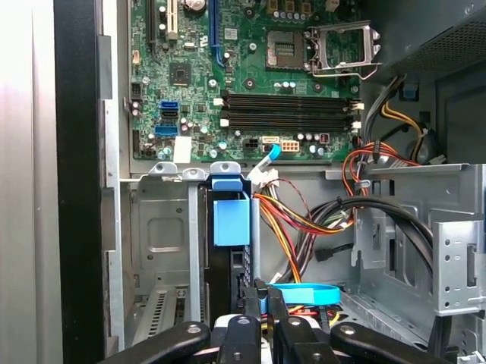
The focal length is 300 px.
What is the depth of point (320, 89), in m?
0.325
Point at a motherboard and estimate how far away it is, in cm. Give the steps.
Position in the image: (225, 87)
Endpoints: (130, 81), (358, 81)
Apparent span = 358 − 130 = 228 px
Actual span ≈ 24.1 cm
Distance = focal length × actual span / apparent span = 300 × 24.1 / 228 = 31.7 cm
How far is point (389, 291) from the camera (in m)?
0.292
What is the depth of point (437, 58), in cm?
28.5
